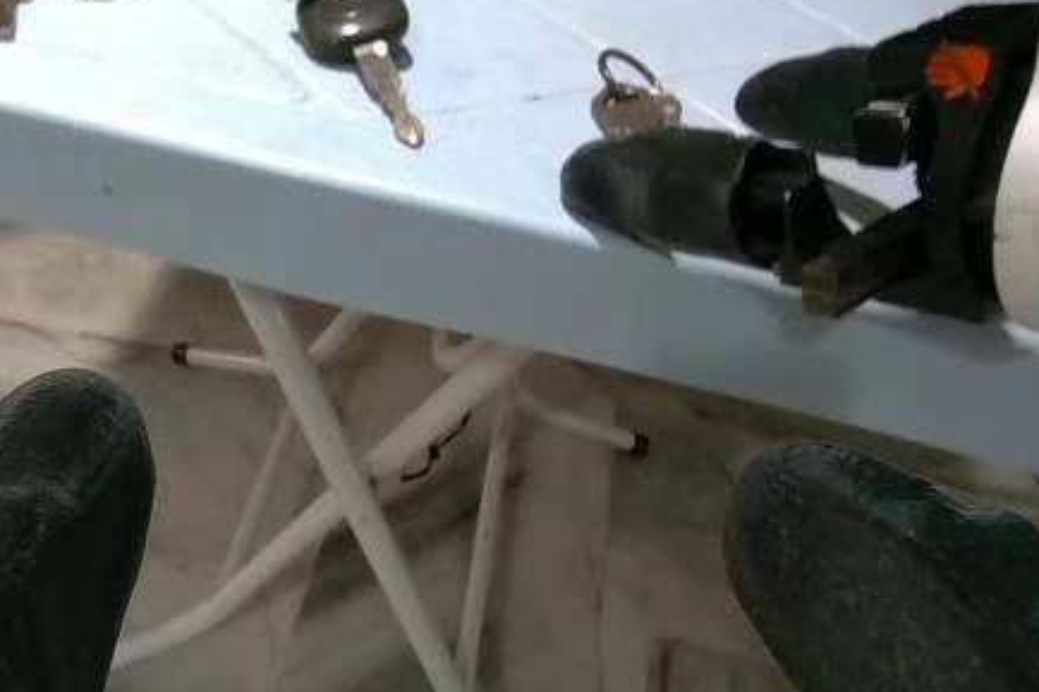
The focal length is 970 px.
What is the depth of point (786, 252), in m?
0.210
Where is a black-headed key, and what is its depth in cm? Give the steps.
Pixel: (350, 17)
Edge pixels: (338, 63), (404, 4)
Size in pixels = sqrt((404 - 338)^2 + (63 - 4)^2) = 89 px
Real size ≈ 2.8 cm
Depth = focal length * real size / size in pixels = 970 * 2.8 / 89 = 30.5 cm
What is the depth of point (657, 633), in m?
0.969
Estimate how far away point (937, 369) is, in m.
0.250
